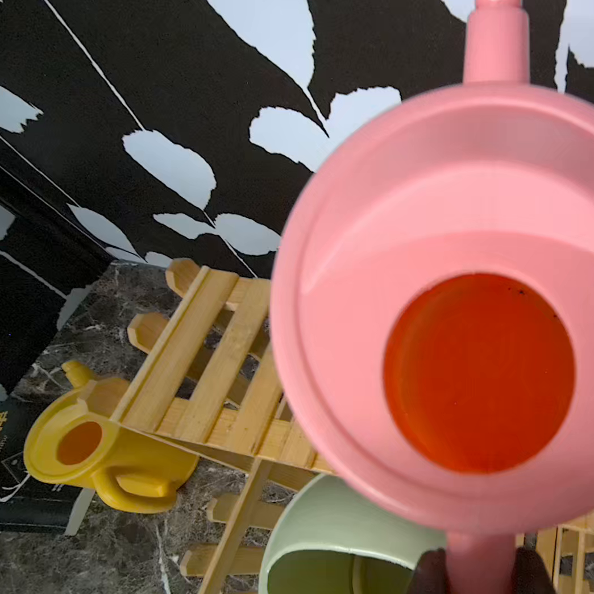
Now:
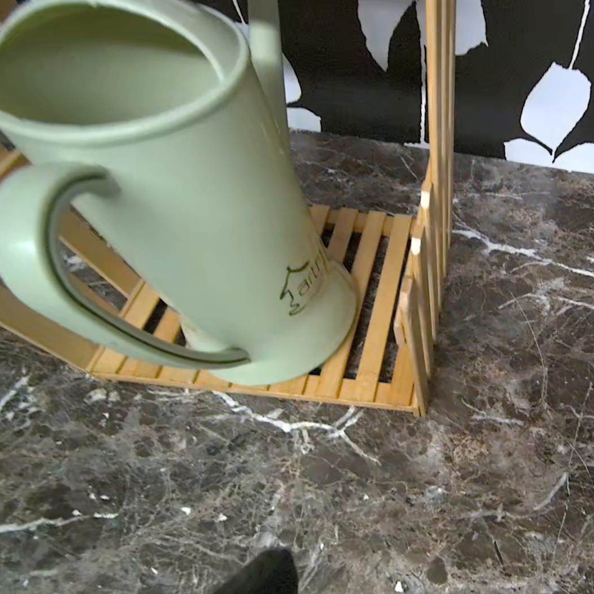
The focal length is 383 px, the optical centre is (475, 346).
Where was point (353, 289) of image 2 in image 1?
hidden
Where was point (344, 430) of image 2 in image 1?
out of view
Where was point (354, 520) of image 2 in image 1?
out of view
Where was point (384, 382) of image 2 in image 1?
out of view
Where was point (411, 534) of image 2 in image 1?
out of view
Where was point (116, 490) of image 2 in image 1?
out of view
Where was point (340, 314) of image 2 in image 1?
out of view
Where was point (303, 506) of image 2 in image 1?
out of view
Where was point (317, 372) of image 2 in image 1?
out of view
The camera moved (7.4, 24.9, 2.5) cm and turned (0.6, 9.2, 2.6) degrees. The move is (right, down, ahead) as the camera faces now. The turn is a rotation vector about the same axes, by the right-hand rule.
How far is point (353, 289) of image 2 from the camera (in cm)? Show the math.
Match in image 1: hidden, so can't triangulate
Estimated depth ~ 36.5 cm
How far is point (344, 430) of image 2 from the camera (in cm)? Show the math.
Match in image 1: out of view, so can't triangulate
Estimated depth ~ 33.7 cm
